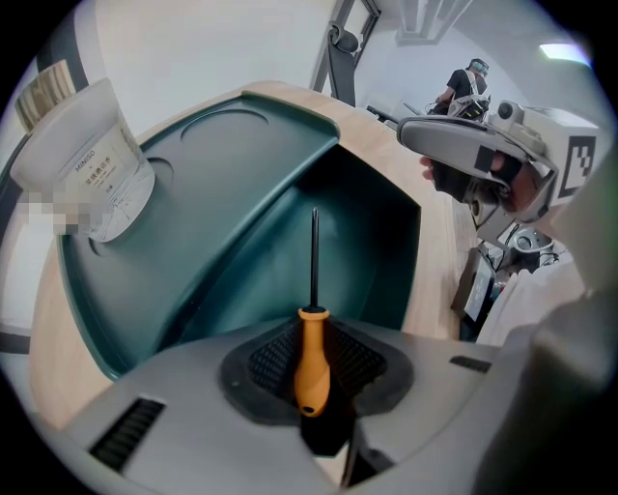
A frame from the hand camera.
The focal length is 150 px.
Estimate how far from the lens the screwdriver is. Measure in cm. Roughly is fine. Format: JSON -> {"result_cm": 9}
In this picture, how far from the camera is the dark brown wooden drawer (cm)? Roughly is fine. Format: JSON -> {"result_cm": null}
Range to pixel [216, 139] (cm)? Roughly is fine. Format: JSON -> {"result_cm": 9}
